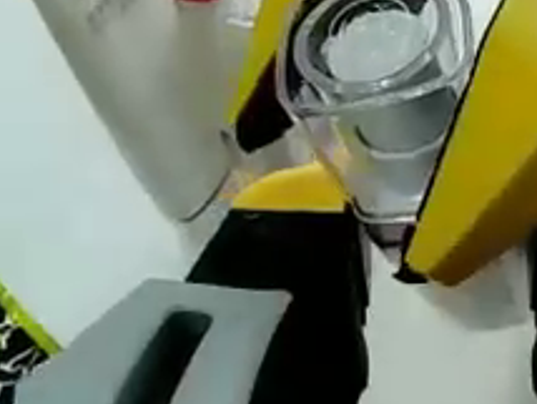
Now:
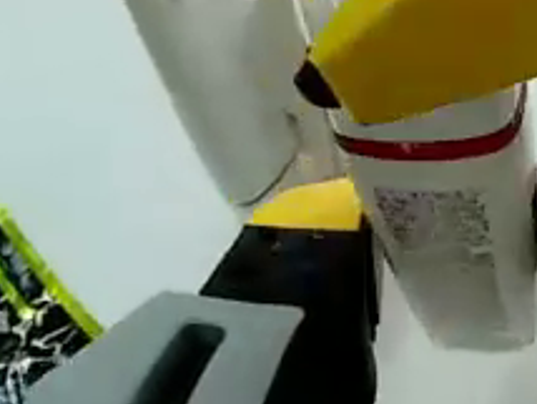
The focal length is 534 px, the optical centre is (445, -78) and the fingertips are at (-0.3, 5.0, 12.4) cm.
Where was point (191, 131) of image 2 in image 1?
[124, 153]
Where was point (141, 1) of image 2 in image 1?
[66, 31]
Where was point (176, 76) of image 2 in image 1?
[105, 102]
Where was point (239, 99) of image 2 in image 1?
[168, 117]
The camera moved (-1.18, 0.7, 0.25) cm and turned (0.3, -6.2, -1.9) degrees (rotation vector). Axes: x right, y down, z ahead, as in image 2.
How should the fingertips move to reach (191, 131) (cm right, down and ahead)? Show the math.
Same point in image 1: (124, 153)
Lens distortion: too large to triangulate
Estimated depth: about 16.7 cm
Right of the camera: about -9.2 cm
Down from the camera: about 7.6 cm
Offset = (right, down, depth) - fingertips = (-9.2, 7.6, 16.7) - (-0.3, 5.0, 12.4) = (-8.9, 2.6, 4.3) cm
Between the fingers? no
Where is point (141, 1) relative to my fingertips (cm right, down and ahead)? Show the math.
Same point in image 1: (66, 31)
Lens distortion: too large to triangulate
Estimated depth: about 13.5 cm
Right of the camera: about -8.8 cm
Down from the camera: about 2.3 cm
Offset = (right, down, depth) - fingertips = (-8.8, 2.3, 13.5) - (-0.3, 5.0, 12.4) = (-8.5, -2.7, 1.1) cm
Between the fingers? no
